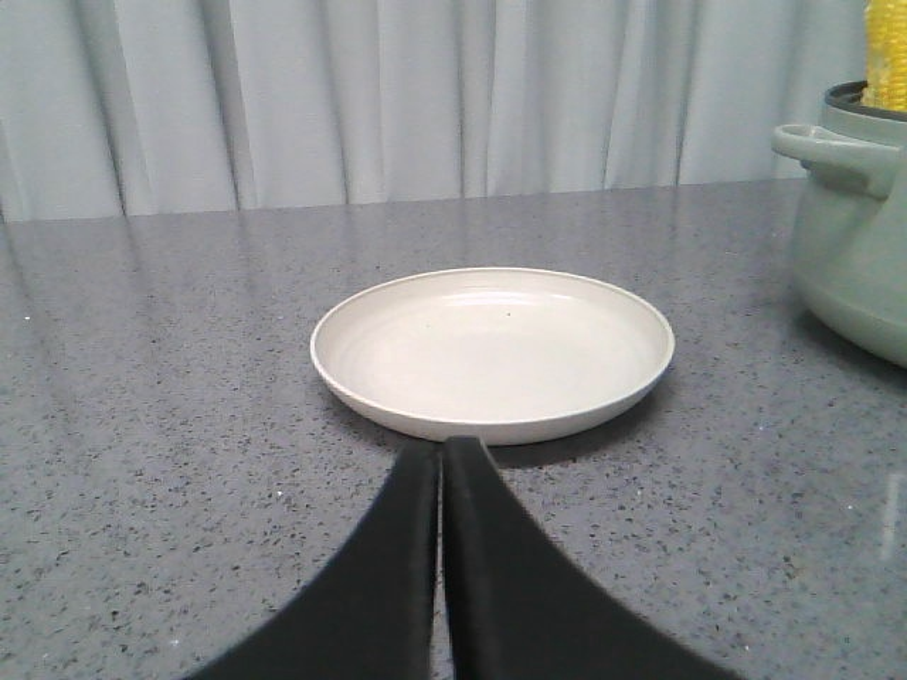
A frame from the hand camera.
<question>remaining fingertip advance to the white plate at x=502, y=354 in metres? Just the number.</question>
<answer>0.269</answer>
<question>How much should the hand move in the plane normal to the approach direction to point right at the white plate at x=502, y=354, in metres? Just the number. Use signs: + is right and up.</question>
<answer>0.043, -0.102</answer>
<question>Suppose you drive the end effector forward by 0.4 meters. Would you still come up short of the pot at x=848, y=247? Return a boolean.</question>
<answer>False</answer>
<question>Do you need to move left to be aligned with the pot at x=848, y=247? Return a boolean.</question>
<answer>False</answer>
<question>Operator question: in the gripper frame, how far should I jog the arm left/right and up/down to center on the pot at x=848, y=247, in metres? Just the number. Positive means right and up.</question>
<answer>0.218, -0.033</answer>
